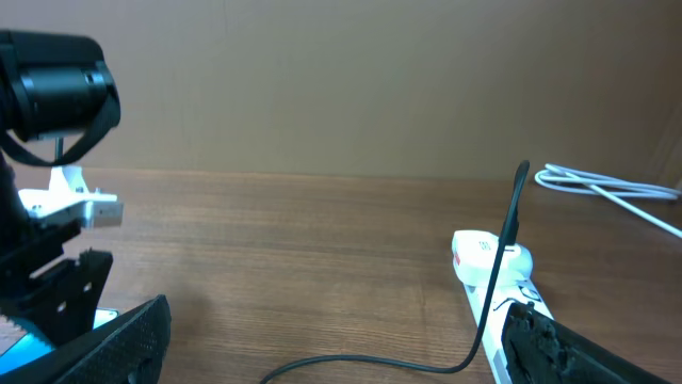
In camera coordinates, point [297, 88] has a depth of 58.0 cm.
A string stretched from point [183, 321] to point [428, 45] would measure 50.1 cm.
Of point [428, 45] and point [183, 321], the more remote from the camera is point [428, 45].
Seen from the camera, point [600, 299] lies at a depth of 36.2 cm.
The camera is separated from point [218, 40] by 55.4 cm.
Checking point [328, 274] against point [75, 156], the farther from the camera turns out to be point [328, 274].
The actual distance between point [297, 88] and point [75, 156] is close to 38.9 cm.
